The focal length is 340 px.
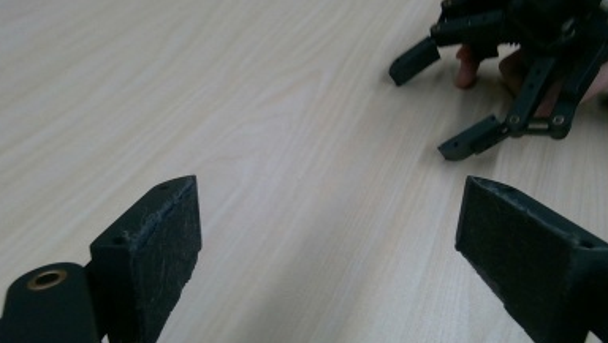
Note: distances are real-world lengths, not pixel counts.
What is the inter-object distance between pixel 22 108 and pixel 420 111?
0.293 m

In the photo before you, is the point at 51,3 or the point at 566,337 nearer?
the point at 566,337

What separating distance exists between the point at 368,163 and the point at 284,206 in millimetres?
68

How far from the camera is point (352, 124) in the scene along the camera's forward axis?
0.260 meters

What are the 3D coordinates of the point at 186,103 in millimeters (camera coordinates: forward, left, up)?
(255, 88, 51)

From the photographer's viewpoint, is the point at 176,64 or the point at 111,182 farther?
the point at 176,64

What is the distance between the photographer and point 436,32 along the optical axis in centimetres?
26.4

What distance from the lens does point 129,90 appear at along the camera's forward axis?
256 millimetres

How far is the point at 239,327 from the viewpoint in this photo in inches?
6.75

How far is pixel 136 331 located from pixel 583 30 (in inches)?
10.56

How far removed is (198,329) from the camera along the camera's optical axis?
0.169 meters

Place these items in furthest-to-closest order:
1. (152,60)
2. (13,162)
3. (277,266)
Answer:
(152,60), (13,162), (277,266)

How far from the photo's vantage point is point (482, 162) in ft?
0.829

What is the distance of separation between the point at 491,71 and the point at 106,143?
1.063 feet

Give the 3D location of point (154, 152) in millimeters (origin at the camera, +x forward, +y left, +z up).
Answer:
(227, 100, 13)

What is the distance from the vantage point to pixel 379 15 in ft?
1.146

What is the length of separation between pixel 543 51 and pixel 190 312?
259 millimetres

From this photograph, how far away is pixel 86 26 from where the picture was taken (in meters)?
0.295

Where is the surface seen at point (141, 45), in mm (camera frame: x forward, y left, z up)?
(288, 137, 107)

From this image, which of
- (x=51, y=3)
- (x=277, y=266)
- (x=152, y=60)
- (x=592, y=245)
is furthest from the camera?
(x=51, y=3)

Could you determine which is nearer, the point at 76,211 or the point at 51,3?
the point at 76,211

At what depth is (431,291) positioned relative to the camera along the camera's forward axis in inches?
7.59

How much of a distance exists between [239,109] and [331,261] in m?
0.131
